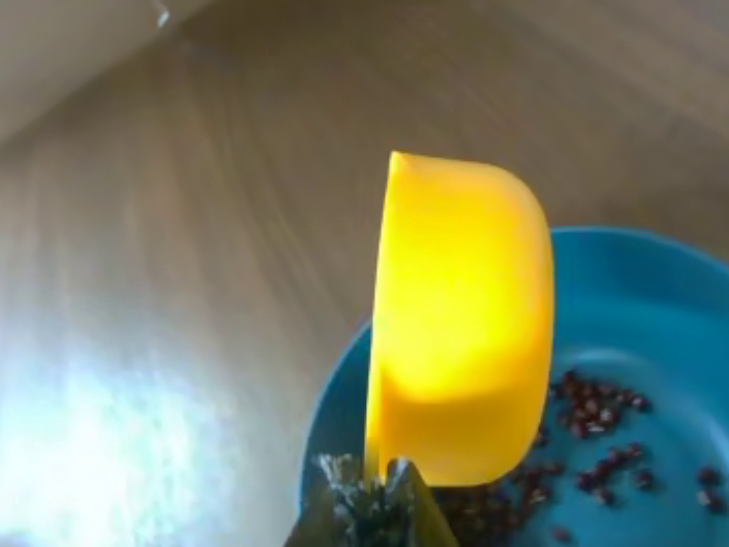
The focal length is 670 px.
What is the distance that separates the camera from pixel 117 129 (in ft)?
2.45

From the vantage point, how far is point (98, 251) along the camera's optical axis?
603 mm

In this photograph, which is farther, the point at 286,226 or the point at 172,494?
the point at 286,226

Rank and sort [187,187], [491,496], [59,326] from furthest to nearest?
[187,187] > [59,326] > [491,496]

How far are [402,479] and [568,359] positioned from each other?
8.56 inches

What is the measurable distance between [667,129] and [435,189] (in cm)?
33.4

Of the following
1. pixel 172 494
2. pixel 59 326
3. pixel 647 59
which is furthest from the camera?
pixel 59 326

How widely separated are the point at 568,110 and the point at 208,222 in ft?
0.97

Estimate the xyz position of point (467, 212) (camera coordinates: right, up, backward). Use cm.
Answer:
(1.8, 1.1, -11.8)

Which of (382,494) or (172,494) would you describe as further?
(172,494)

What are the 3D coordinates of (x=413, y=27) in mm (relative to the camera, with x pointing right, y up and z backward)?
(44, 222, -599)

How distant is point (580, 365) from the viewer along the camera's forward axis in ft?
0.93

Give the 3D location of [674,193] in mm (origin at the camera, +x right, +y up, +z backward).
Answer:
(173, 45, -369)

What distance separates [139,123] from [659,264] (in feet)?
2.04

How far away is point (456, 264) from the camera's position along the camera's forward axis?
0.11 m

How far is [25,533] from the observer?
1.426ft

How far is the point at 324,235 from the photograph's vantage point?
480 millimetres

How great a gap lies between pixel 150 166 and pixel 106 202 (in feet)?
0.18

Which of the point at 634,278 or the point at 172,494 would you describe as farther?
the point at 172,494

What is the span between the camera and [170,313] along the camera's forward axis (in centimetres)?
50.3

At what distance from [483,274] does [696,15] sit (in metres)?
0.43

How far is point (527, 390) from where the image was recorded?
0.372 ft

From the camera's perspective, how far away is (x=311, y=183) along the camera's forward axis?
523mm
